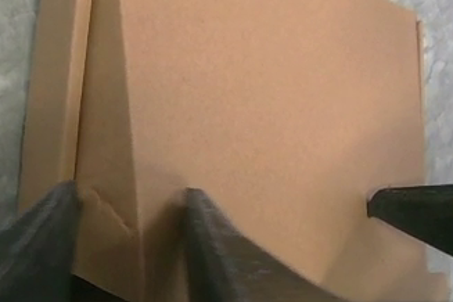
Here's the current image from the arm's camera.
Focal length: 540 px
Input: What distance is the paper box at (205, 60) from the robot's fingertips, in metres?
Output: 0.055 meters
